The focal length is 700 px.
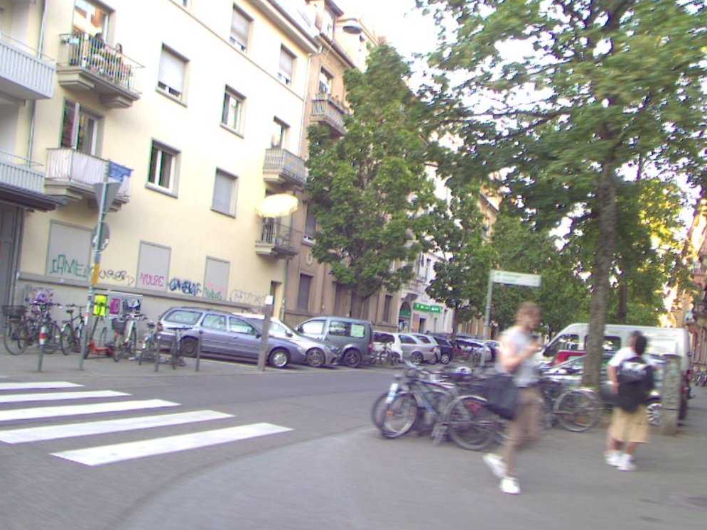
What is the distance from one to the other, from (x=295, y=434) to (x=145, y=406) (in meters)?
2.33

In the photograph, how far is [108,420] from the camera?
8508mm

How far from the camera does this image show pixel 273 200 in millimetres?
30586

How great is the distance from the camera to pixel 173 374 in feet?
50.3

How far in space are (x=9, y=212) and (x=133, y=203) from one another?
16.8 ft

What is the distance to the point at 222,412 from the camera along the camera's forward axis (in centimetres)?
1037

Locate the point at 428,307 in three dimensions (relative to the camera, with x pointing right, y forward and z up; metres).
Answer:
(5.89, 55.48, -3.32)

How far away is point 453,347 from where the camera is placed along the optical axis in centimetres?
4417

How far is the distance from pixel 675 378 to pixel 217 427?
8.97 meters

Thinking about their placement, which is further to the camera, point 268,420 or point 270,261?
point 270,261

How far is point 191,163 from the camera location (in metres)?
26.6

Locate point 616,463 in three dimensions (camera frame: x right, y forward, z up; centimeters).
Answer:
(341, 896, -248)

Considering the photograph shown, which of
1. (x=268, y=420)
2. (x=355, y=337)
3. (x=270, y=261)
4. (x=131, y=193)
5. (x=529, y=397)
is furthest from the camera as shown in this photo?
(x=270, y=261)

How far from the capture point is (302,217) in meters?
35.2

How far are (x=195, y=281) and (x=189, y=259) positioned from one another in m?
0.92

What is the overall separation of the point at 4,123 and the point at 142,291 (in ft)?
22.8

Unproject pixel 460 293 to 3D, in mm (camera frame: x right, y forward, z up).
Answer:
(6584, 43468, -1705)

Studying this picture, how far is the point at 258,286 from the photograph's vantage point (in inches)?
1243

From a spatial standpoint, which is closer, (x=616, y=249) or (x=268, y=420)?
(x=268, y=420)

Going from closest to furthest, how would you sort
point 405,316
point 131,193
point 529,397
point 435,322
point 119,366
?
1. point 529,397
2. point 119,366
3. point 131,193
4. point 405,316
5. point 435,322

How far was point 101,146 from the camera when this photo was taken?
22.3 metres

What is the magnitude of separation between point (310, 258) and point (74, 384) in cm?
2481

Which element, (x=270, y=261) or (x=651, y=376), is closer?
(x=651, y=376)
